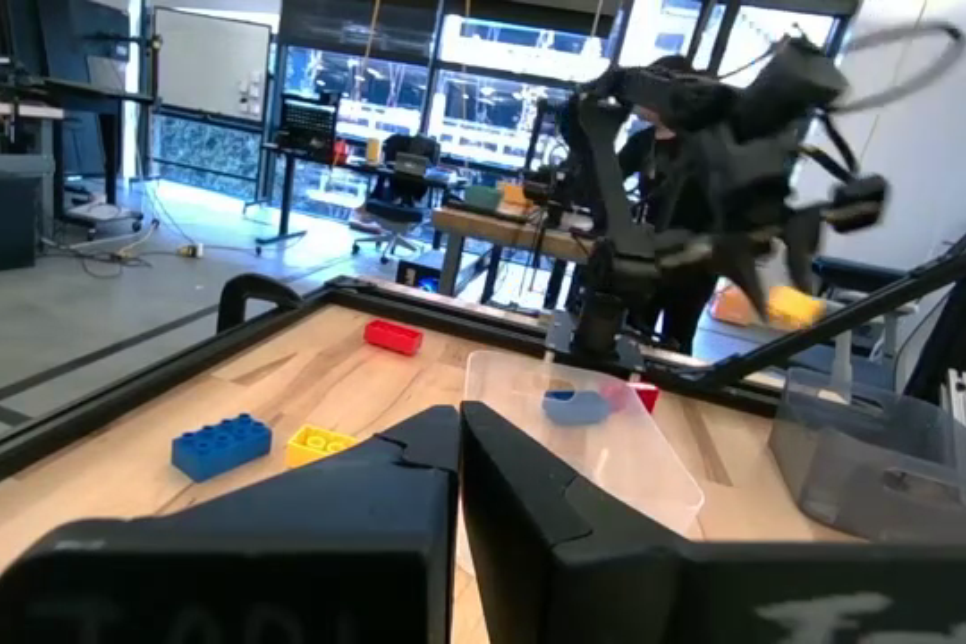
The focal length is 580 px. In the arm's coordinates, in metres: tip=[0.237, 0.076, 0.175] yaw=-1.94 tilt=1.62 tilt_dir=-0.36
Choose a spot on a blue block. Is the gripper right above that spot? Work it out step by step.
Blue block: pixel (228, 444)
Going straight down, the gripper lands: below the picture
Offset right in the picture: about -0.107 m
Offset up in the picture: about 0.271 m
Picture right, in the arm's axes = (cos(yaw), sin(yaw)) = (cos(-1.94), sin(-1.94)) = (-0.361, -0.933)
Picture up, in the arm's axes = (-sin(yaw), cos(yaw)) = (0.933, -0.361)
Move = offset right * picture right + offset up * picture up = -0.107 * (-0.361, -0.933) + 0.271 * (0.933, -0.361) = (0.291, 0.002) m
Goal = tip + move = (0.237, 0.076) + (0.291, 0.002) = (0.528, 0.078) m
Distance to move = sqrt(0.291^2 + 0.002^2) = 0.291 m
Lined up (within 0.02 m)? 0.291 >= 0.02, so no
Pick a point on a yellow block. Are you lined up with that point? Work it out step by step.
Yellow block: pixel (315, 440)
Going straight down, the gripper lands: below the picture
Offset right in the picture: about -0.047 m
Offset up in the picture: about 0.292 m
Picture right, in the arm's axes = (cos(yaw), sin(yaw)) = (cos(-1.94), sin(-1.94)) = (-0.361, -0.933)
Picture up, in the arm's axes = (-sin(yaw), cos(yaw)) = (0.933, -0.361)
Move = offset right * picture right + offset up * picture up = -0.047 * (-0.361, -0.933) + 0.292 * (0.933, -0.361) = (0.289, -0.062) m
Goal = tip + move = (0.237, 0.076) + (0.289, -0.062) = (0.526, 0.014) m
Distance to move = sqrt(0.289^2 + (-0.062)^2) = 0.296 m
Lined up (within 0.02 m)? 0.296 >= 0.02, so no
